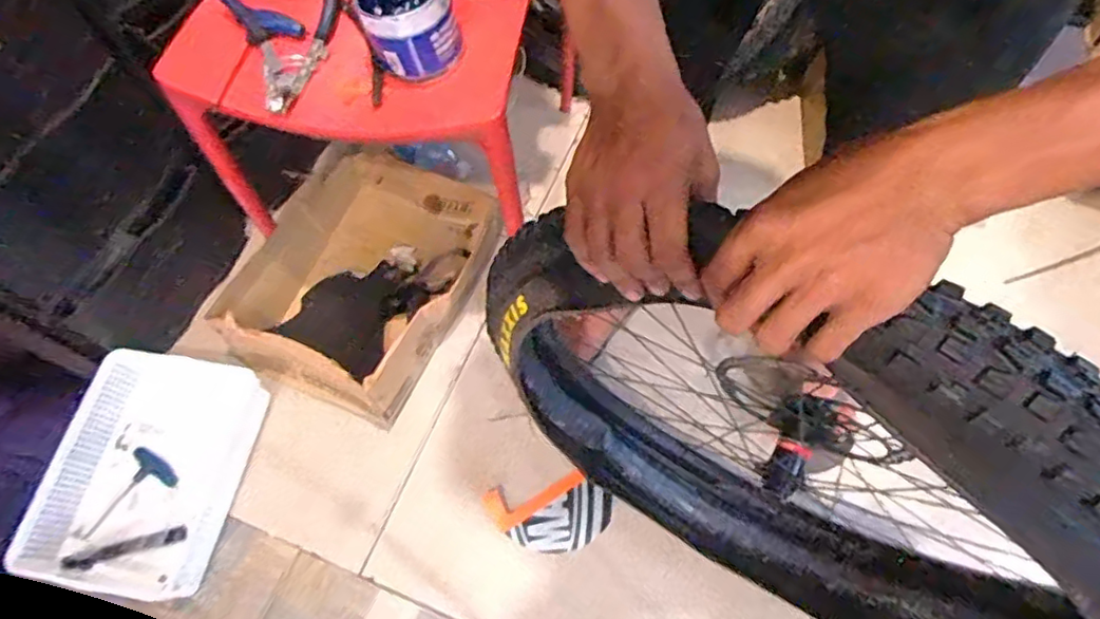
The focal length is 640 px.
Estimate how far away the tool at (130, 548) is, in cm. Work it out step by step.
Edges: (61, 566), (187, 530)
Physical size across the view ≈ 18.8 cm
Apparent size = √((187 − 61)² + (566 − 530)²) = 131 px
Depth = focal length × physical size / apparent size = 640 × 18.8 / 131 = 91.8 cm
